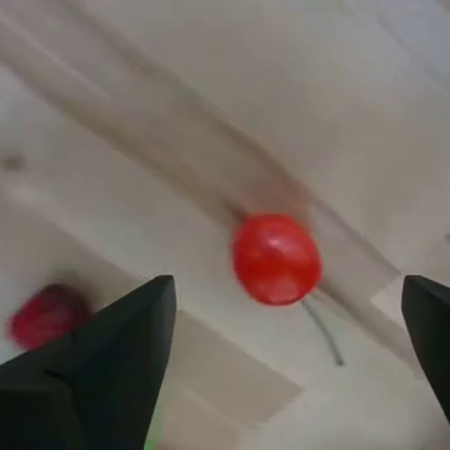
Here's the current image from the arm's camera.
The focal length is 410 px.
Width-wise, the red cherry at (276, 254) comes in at 2.4cm.
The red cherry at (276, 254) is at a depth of 10.7cm.
